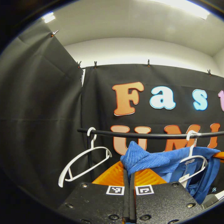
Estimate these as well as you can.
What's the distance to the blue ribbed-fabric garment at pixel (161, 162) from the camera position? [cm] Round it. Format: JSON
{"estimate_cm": 11}

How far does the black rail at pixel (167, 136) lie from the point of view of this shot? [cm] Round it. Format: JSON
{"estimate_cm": 24}

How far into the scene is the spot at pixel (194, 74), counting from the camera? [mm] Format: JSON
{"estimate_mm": 674}

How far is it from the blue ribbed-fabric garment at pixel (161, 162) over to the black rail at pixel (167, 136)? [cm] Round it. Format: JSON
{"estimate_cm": 16}

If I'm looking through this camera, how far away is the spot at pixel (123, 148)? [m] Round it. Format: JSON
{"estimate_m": 0.75}

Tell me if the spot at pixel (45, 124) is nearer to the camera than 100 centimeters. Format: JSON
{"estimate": true}

